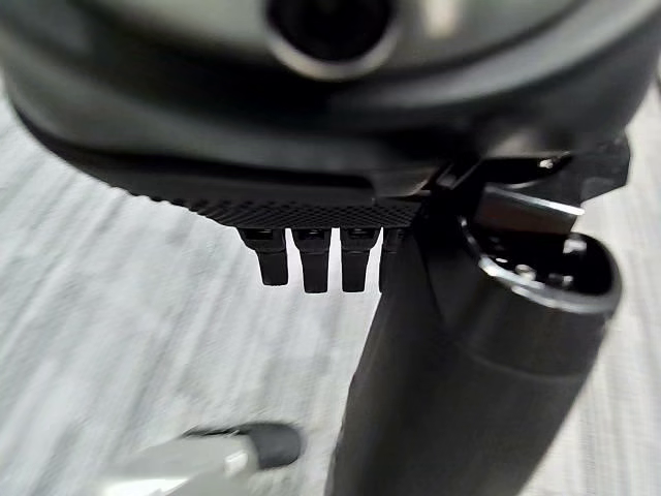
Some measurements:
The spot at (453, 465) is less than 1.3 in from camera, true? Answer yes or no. no
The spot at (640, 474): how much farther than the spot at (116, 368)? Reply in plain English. The spot at (640, 474) sits 4 in further back.
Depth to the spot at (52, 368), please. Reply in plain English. Estimated at 20 in.
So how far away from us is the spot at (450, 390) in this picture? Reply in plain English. Around 3 in.
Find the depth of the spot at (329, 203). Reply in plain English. The camera is 3 in from the spot at (329, 203).
